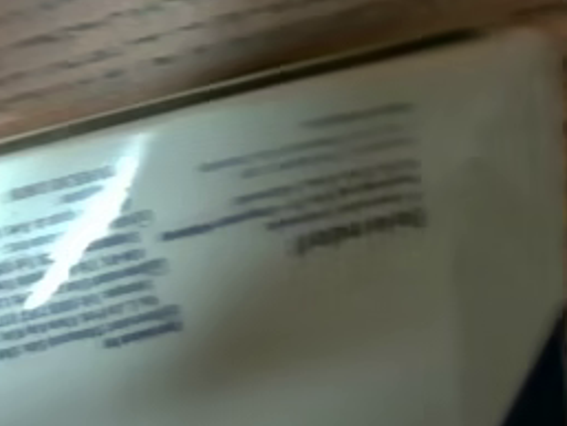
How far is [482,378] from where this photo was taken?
81 millimetres

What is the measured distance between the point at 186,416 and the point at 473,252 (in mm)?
37

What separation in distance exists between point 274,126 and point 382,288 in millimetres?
21

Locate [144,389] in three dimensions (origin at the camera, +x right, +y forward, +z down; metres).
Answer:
(-0.015, 0.078, 0.020)

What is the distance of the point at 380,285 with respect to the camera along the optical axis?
7.7 centimetres

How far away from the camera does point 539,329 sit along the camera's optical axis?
0.263 feet

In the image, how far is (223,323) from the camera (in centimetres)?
7.6

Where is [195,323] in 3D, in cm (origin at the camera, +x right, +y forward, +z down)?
(-0.9, 7.6, 1.2)

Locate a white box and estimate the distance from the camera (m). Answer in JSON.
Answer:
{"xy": [215, 316], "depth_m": 0.076}

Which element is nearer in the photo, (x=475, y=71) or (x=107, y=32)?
(x=475, y=71)

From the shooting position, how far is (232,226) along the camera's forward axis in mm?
74

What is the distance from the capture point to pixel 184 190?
73 millimetres

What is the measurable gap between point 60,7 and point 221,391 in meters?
0.06

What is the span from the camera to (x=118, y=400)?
0.08m

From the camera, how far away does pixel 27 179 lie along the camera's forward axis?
0.07m
